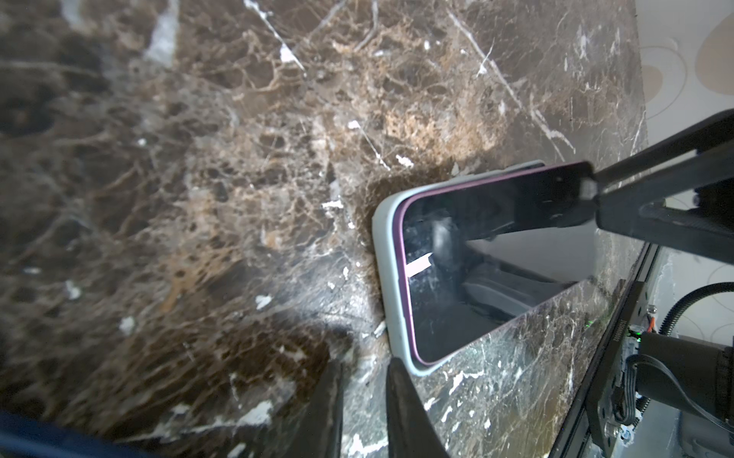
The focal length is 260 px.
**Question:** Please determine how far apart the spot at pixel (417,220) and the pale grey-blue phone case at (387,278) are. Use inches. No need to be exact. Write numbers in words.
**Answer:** One inch.

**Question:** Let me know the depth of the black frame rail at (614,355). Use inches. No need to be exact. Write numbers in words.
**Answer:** Ten inches.

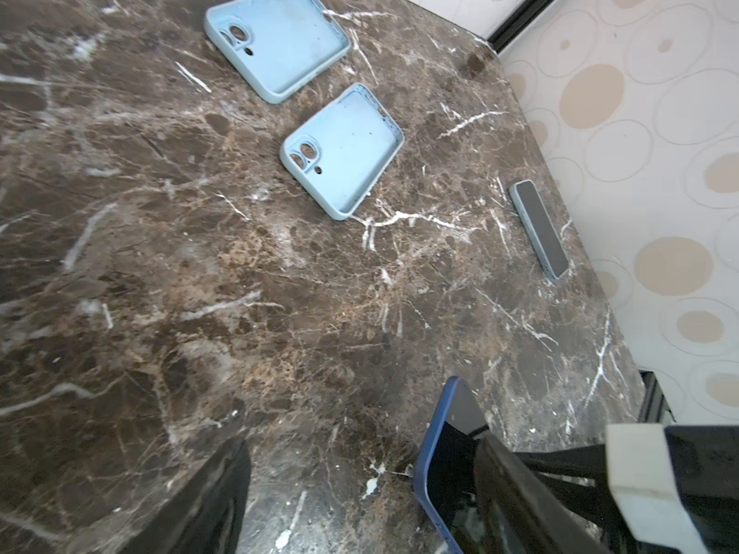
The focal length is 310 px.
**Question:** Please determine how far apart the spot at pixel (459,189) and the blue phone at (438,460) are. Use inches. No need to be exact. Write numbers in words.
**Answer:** Twelve inches.

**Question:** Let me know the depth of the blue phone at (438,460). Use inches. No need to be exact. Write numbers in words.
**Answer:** Six inches.

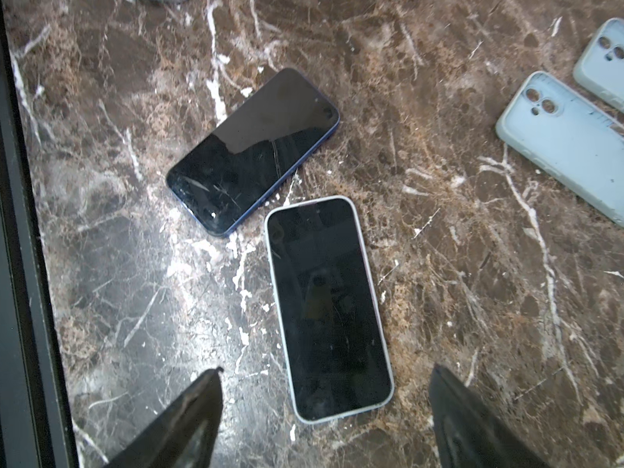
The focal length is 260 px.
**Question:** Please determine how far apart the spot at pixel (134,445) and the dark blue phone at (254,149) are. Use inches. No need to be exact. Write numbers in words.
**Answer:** Eight inches.

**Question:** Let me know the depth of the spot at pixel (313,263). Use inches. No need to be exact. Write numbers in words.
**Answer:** Eight inches.

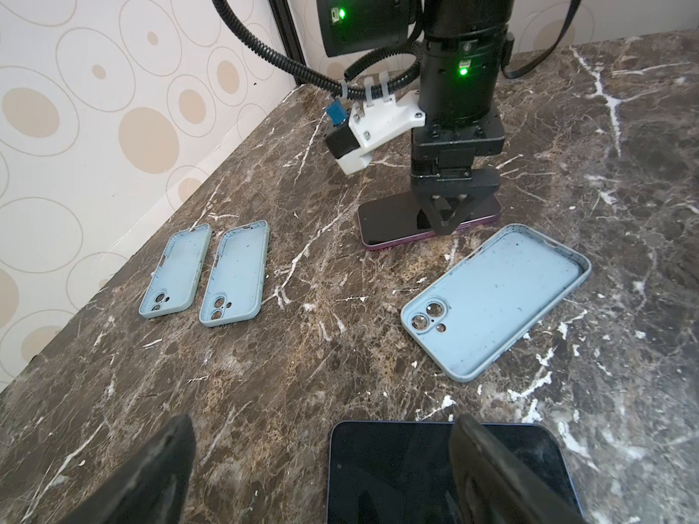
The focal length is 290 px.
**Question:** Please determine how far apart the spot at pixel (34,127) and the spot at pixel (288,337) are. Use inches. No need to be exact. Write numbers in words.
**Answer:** Eighteen inches.

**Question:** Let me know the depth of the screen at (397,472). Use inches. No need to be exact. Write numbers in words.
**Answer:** Eight inches.

